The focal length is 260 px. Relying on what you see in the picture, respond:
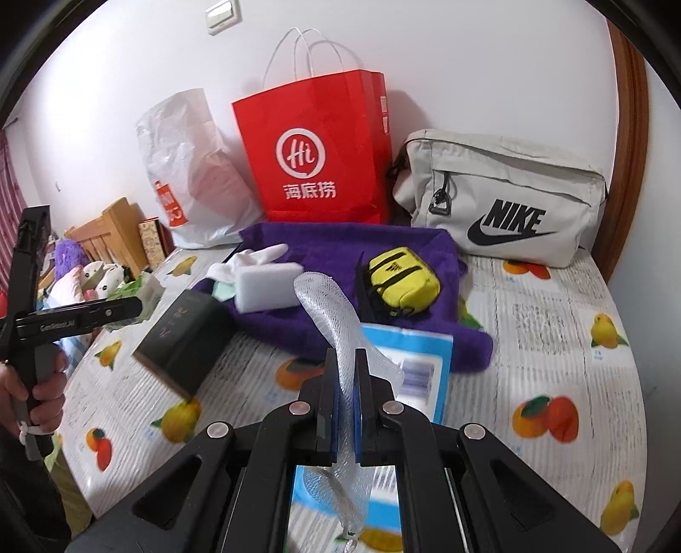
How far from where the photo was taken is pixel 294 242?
440 mm

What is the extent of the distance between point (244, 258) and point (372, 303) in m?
0.188

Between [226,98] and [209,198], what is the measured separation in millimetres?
259

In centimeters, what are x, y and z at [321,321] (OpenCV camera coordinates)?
(-1.1, 1.5, 12.0)

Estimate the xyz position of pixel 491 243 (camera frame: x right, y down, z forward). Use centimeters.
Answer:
(20.8, -6.5, 33.1)

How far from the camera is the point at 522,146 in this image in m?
0.289

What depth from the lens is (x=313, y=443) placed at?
0.063m

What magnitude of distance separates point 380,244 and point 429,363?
0.798 ft

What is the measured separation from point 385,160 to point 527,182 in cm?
22.4

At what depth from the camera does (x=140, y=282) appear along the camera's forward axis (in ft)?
0.654

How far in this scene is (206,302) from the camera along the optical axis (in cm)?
27.5

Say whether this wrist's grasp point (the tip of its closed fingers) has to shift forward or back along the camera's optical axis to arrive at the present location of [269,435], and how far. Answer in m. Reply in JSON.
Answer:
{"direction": "back", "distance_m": 0.070}

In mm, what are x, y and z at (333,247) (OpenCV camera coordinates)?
(-20, -67, 419)

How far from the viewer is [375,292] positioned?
30.0 cm

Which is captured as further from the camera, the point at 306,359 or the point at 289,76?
the point at 289,76

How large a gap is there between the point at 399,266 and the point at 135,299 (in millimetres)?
284

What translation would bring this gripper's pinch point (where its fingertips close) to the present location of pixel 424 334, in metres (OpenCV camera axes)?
(0.064, 0.001, 0.078)

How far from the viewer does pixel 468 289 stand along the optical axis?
31.9 centimetres

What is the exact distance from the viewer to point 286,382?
0.843 feet

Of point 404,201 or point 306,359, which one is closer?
point 306,359

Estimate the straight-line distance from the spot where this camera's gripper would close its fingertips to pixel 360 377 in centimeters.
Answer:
4.1

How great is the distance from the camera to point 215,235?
456 mm

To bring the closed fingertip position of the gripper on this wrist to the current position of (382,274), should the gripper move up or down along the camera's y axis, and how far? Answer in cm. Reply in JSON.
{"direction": "up", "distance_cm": 5.4}

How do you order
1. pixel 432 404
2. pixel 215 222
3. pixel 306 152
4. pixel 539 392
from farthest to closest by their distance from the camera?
1. pixel 215 222
2. pixel 306 152
3. pixel 539 392
4. pixel 432 404

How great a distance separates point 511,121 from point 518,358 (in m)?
0.390

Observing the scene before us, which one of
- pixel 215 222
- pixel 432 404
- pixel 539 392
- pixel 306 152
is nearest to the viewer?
pixel 432 404

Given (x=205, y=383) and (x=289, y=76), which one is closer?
(x=205, y=383)
